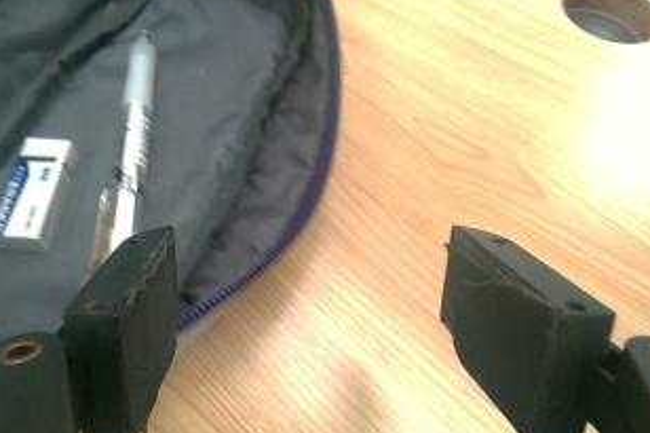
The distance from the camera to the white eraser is 164 millimetres.
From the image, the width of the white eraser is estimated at 22 millimetres.
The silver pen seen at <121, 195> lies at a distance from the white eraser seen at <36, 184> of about 31 millimetres.
